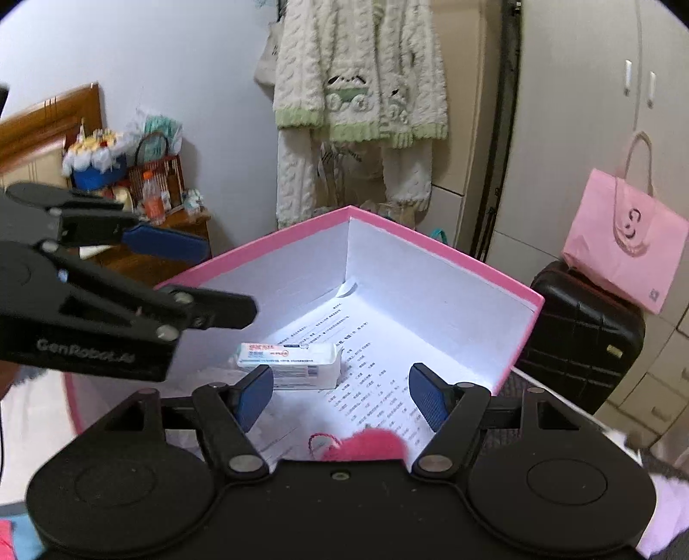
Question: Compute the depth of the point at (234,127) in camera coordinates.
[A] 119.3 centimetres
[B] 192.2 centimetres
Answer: [A]

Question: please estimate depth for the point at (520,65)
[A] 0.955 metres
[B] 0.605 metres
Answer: [B]

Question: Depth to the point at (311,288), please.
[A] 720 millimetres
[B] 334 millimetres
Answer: [B]

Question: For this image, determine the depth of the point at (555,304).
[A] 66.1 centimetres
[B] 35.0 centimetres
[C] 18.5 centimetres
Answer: [A]

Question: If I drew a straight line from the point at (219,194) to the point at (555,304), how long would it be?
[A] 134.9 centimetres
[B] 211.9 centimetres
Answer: [A]

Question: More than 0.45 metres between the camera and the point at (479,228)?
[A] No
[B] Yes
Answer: [B]

